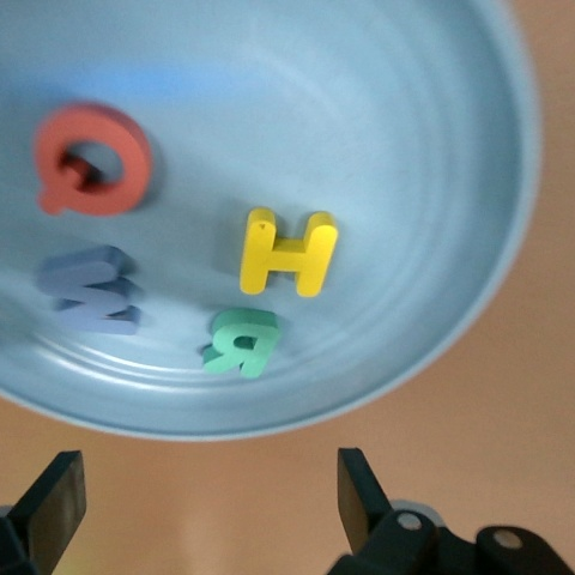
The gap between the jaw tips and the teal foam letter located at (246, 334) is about 2 in.
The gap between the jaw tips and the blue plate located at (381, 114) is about 5 in.
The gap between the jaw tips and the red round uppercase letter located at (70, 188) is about 4 in.
